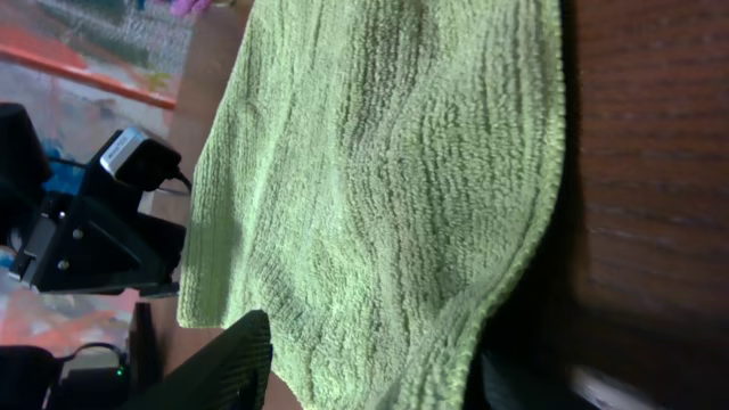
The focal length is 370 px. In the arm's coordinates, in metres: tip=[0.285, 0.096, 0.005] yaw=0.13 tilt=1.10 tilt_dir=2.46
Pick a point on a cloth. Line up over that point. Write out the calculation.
Cloth: pixel (376, 181)
Where the gripper would land: (410, 336)
Gap right in the image ≈ -0.001 m
Gap up in the image ≈ 0.045 m
Image right, in the arm's axes = (cos(yaw), sin(yaw)) = (cos(0.13), sin(0.13)) = (0.992, 0.130)
Image up, in the arm's axes = (-sin(yaw), cos(yaw)) = (-0.130, 0.992)
Move = gap right × image right + gap up × image up = -0.001 × (0.992, 0.130) + 0.045 × (-0.130, 0.992) = (-0.007, 0.045) m
Goal = tip + move = (0.285, 0.096) + (-0.007, 0.045) = (0.278, 0.141) m
Length of the move = √((-0.007)² + 0.045²) = 0.046 m
Already lined up (within 0.02 m)? 0.046 ≥ 0.02, so no
